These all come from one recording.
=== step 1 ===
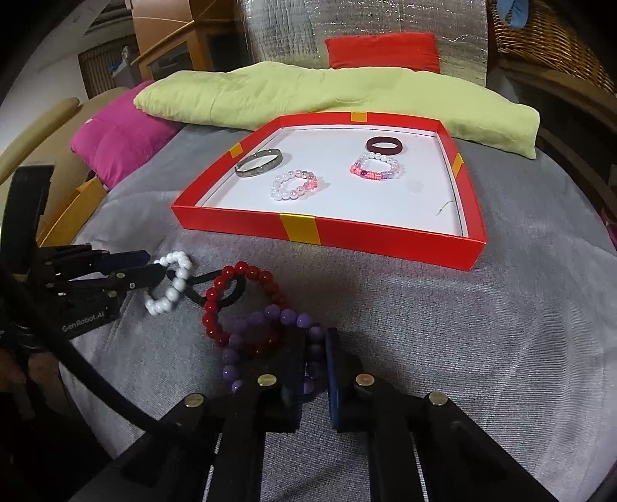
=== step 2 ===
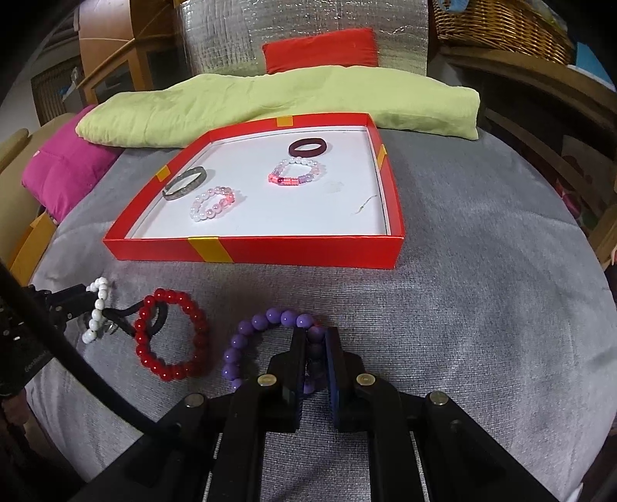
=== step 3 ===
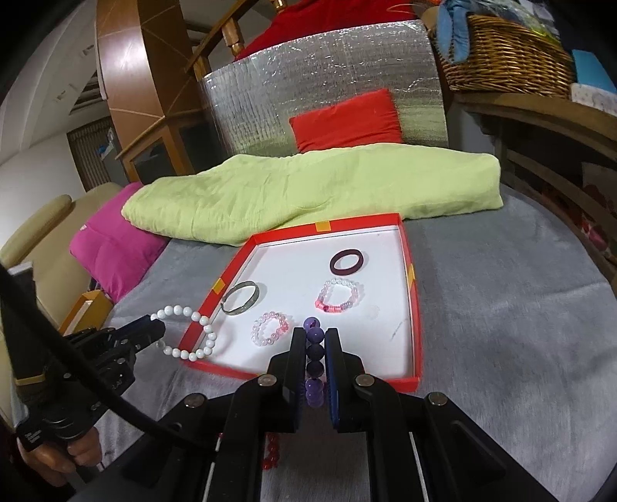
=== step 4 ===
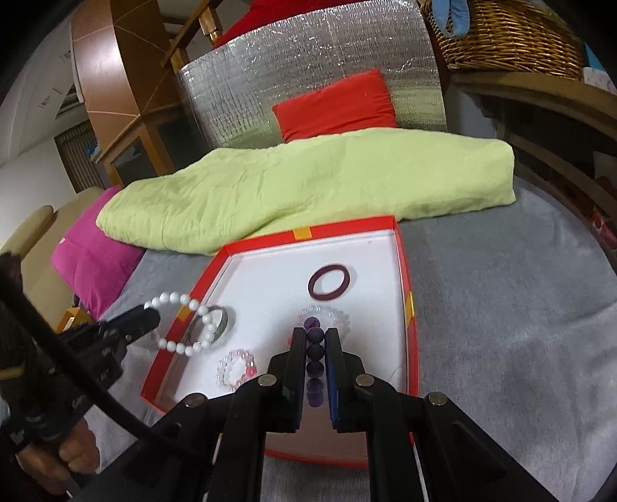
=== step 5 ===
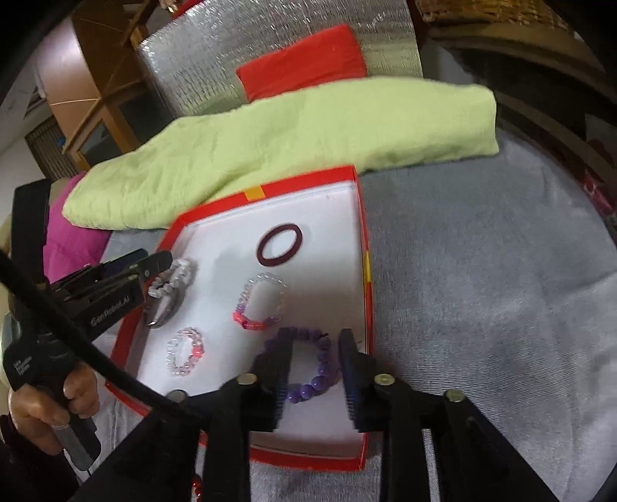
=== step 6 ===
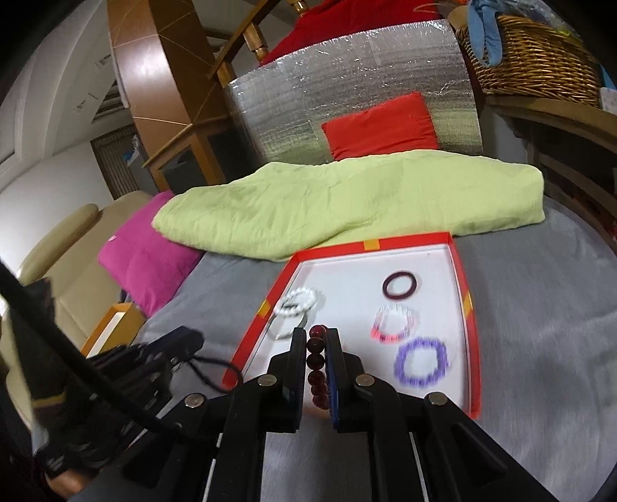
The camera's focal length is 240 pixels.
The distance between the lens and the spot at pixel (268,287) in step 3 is 13 inches.
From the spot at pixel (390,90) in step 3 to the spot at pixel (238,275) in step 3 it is 34 inches.
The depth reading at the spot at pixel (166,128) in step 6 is 31 inches.
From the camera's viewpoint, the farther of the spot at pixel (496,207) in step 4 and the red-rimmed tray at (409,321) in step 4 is the spot at pixel (496,207) in step 4.
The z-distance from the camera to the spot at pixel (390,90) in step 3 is 26 inches.
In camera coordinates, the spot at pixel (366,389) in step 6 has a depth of 3 inches.
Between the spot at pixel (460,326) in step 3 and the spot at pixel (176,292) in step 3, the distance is 19 inches.
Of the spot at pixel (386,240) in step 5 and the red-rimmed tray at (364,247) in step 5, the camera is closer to the red-rimmed tray at (364,247) in step 5.
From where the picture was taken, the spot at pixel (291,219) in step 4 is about 14 inches away.
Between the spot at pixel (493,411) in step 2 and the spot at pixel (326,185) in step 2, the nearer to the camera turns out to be the spot at pixel (493,411) in step 2.
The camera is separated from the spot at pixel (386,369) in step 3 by 8 inches.
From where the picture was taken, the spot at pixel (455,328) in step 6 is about 9 inches away.
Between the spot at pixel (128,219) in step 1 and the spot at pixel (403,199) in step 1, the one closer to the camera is the spot at pixel (403,199) in step 1.
